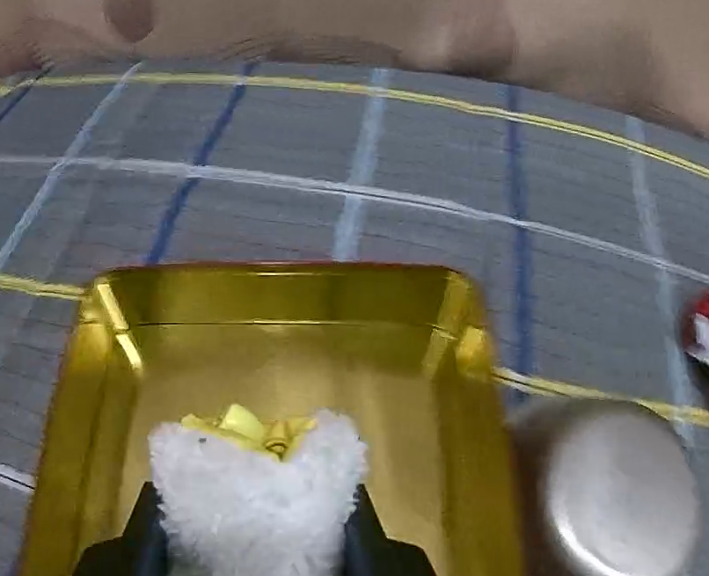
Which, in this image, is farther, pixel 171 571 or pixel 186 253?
pixel 186 253

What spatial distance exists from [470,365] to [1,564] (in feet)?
0.743

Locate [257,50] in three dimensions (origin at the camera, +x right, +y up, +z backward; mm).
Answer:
(-72, 198, -412)

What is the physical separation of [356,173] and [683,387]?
0.237 m

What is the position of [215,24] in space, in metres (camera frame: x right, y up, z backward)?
(-0.102, 0.218, -0.393)

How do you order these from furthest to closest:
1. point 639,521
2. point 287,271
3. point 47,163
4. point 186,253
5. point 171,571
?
point 47,163 > point 186,253 > point 287,271 > point 639,521 > point 171,571

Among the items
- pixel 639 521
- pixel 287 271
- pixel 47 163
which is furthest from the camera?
pixel 47 163

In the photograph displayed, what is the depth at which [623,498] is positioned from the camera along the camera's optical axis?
0.186 metres

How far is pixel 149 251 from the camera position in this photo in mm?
291

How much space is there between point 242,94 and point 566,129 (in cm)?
24.6

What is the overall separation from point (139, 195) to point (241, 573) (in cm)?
27.1

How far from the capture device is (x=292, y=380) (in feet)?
0.810

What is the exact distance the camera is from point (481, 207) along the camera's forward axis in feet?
1.079

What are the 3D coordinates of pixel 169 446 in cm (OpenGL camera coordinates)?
(-3.8, -3.3, -10.3)

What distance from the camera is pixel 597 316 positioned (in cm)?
28.9

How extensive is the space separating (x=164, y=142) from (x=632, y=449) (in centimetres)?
33.4

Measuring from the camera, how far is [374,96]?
1.273 feet

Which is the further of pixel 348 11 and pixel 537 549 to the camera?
pixel 348 11

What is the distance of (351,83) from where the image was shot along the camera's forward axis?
0.395 metres

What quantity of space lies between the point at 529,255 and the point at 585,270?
0.037m

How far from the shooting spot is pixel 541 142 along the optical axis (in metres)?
0.373

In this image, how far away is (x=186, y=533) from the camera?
0.098 metres

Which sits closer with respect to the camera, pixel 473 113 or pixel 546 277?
pixel 546 277
